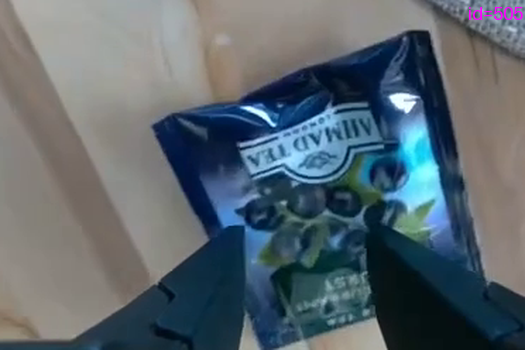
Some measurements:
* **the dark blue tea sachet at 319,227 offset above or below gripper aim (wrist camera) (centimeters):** up 0.3
